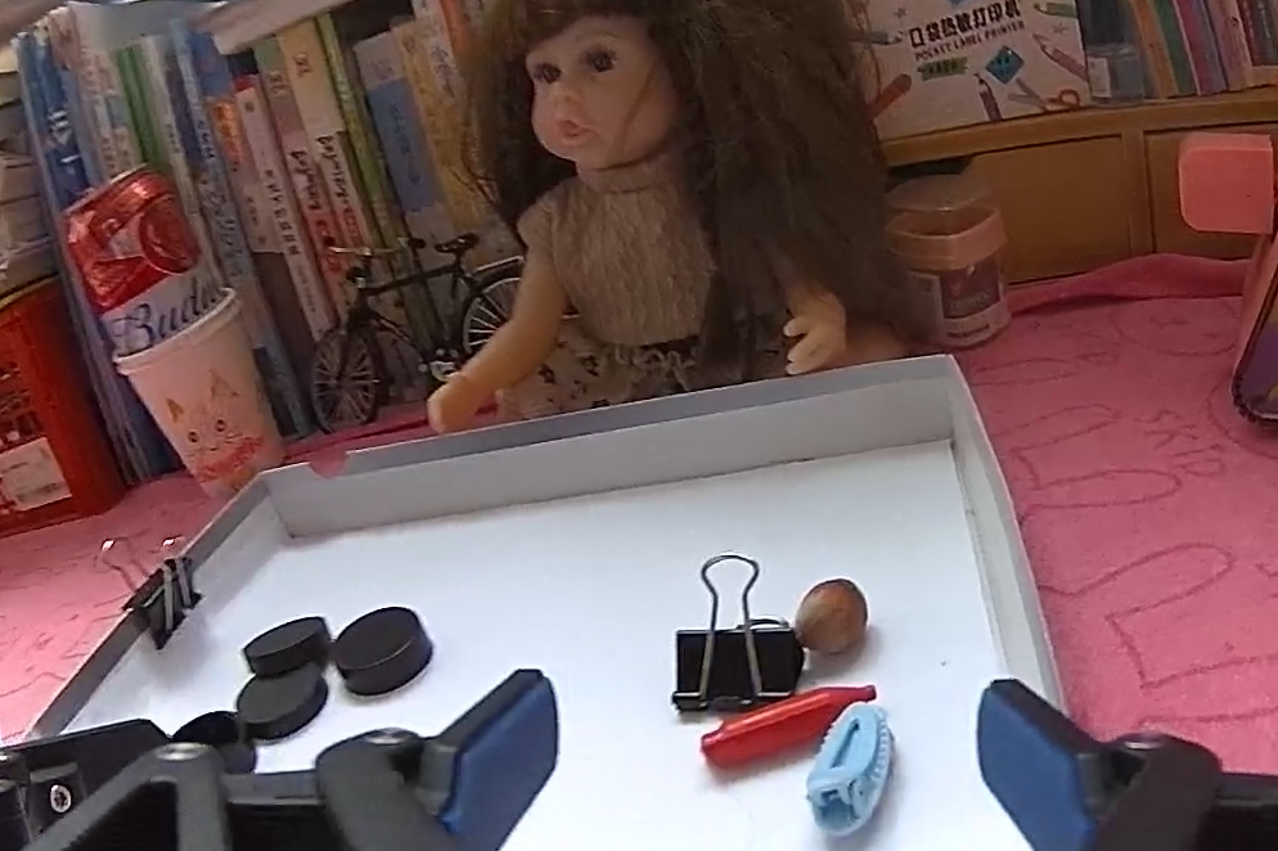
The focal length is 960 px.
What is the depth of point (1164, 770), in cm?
8.6
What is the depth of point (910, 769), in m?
0.22
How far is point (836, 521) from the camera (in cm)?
32.7
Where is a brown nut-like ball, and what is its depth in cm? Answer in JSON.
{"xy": [835, 606], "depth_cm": 26.2}
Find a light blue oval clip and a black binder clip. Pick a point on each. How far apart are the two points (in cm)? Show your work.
Light blue oval clip: pixel (855, 756), depth ≈ 21.7 cm
Black binder clip: pixel (748, 663), depth ≈ 25.5 cm
Gap in the image plane ≈ 3.0 cm
Depth gap = 25.5 - 21.7 = 3.8 cm
Distance = √(gap in the image plane² + depth gap²) = √(3.0² + 3.8²) = 4.8 cm
